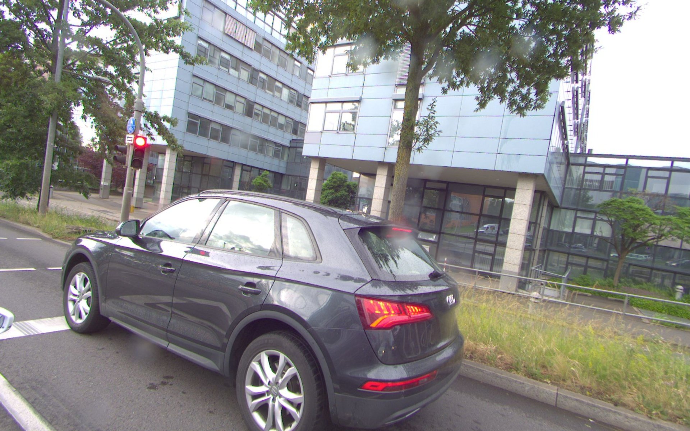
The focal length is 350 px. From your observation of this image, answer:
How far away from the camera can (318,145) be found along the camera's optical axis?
2224cm

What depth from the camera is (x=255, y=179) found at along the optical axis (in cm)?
3690

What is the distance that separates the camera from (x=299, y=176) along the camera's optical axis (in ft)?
142

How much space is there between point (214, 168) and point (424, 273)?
43709 millimetres

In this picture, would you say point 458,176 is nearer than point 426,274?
No

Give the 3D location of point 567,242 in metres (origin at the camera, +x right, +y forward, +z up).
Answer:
(17.27, 27.74, -1.28)

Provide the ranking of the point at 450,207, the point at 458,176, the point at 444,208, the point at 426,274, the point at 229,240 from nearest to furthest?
1. the point at 426,274
2. the point at 229,240
3. the point at 458,176
4. the point at 450,207
5. the point at 444,208

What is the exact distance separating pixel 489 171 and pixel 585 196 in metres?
15.2

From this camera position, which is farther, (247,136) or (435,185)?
(247,136)

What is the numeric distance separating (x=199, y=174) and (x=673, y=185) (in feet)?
146

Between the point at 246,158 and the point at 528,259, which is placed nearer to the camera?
the point at 528,259

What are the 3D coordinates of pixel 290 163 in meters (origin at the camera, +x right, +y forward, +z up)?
(-7.03, 44.35, 7.44)

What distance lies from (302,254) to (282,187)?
143 feet

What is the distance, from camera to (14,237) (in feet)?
31.1

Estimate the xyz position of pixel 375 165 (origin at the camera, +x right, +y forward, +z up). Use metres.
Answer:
(1.79, 21.77, 3.52)

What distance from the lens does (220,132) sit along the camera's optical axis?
35909mm

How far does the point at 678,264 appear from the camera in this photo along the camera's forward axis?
2413cm

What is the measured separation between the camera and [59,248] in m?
8.85

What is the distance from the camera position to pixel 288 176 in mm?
45700

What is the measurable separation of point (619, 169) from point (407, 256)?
1205 inches

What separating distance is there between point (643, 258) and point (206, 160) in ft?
138

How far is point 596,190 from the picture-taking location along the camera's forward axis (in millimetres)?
26910

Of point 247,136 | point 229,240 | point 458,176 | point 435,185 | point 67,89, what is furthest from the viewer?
point 247,136
